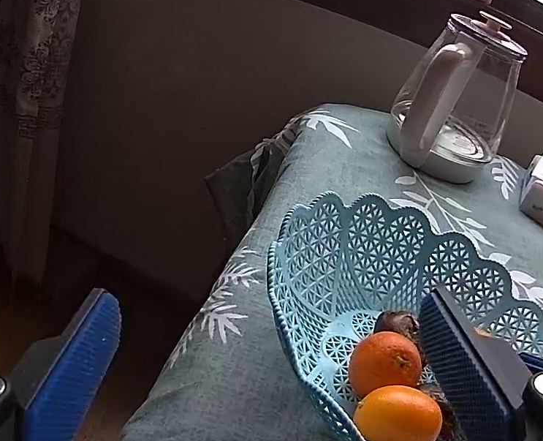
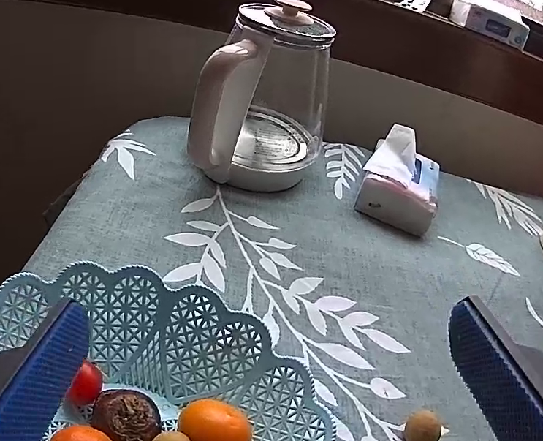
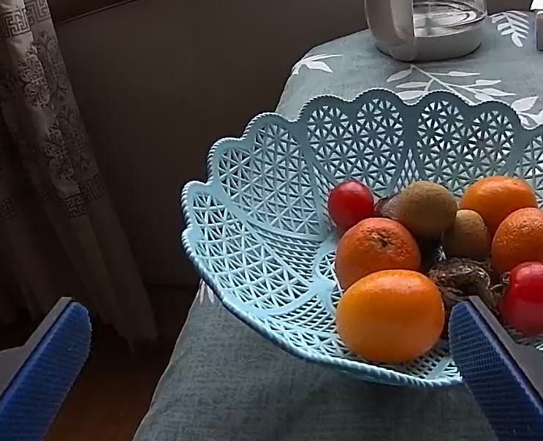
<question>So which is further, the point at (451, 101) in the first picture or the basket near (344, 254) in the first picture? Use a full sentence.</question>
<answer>Ranking the point at (451, 101) in the first picture and the basket near (344, 254) in the first picture by depth, the farther comes out as the point at (451, 101) in the first picture.</answer>
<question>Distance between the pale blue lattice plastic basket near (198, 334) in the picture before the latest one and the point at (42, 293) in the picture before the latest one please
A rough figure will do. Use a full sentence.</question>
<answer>The vector from the pale blue lattice plastic basket near (198, 334) in the picture before the latest one to the point at (42, 293) in the picture before the latest one has a length of 104 mm.</answer>
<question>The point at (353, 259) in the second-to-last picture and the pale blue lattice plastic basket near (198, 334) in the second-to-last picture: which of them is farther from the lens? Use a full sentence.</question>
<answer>When the point at (353, 259) in the second-to-last picture and the pale blue lattice plastic basket near (198, 334) in the second-to-last picture are compared by camera distance, the farther is the point at (353, 259) in the second-to-last picture.</answer>
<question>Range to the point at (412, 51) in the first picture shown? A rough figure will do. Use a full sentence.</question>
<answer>Along the camera's viewing axis, the point at (412, 51) in the first picture shown is 717 mm out.</answer>
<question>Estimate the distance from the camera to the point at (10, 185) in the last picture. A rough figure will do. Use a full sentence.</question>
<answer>Looking through the camera, the point at (10, 185) in the last picture is about 921 mm away.</answer>
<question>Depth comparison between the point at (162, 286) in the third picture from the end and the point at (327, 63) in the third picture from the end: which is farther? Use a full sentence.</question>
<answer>Ranking the point at (162, 286) in the third picture from the end and the point at (327, 63) in the third picture from the end by depth, the farther comes out as the point at (162, 286) in the third picture from the end.</answer>
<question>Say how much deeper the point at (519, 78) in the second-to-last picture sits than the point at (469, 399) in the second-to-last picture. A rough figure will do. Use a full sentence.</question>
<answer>Seen from the camera, the point at (519, 78) in the second-to-last picture lies further off than the point at (469, 399) in the second-to-last picture by about 364 mm.</answer>
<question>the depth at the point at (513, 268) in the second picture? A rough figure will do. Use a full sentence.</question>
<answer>The image puts the point at (513, 268) in the second picture at a depth of 492 mm.</answer>
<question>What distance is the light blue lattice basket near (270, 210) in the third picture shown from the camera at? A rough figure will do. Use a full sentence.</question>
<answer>The range from the camera to the light blue lattice basket near (270, 210) in the third picture shown is 247 mm.</answer>
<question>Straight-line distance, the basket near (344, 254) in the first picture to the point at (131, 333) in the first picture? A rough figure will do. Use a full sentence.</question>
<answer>A string stretched from the basket near (344, 254) in the first picture to the point at (131, 333) in the first picture would measure 889 mm.</answer>
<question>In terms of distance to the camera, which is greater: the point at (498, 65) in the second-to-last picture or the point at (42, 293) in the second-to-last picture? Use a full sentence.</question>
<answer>Of the point at (498, 65) in the second-to-last picture and the point at (42, 293) in the second-to-last picture, the one sitting further away is the point at (498, 65) in the second-to-last picture.</answer>
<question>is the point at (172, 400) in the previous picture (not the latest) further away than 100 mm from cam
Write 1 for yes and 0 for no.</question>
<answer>1</answer>
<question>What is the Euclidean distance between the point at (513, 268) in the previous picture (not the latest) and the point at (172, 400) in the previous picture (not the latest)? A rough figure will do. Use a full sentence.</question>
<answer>Taking depth into account, the point at (513, 268) in the previous picture (not the latest) and the point at (172, 400) in the previous picture (not the latest) are 424 mm apart.</answer>
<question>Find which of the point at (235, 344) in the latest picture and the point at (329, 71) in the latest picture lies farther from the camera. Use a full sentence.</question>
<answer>In terms of distance to the camera, between the point at (235, 344) in the latest picture and the point at (329, 71) in the latest picture the larger belongs to the point at (329, 71) in the latest picture.</answer>
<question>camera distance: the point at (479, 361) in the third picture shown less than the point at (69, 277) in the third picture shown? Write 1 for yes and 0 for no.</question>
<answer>1</answer>
